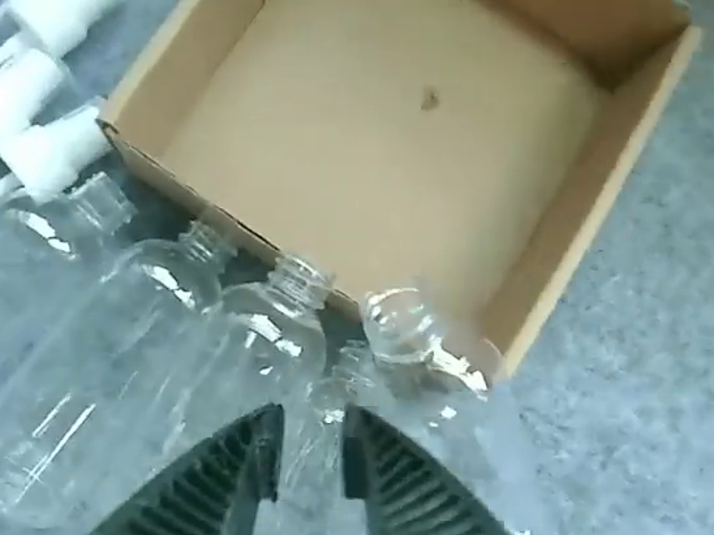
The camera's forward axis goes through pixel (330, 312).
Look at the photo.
Operator: Give the bottle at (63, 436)'s coordinates in the camera frame, in cm, with axes x right, y down, z forward.
Robot: -9.4, 4.3, 20.7
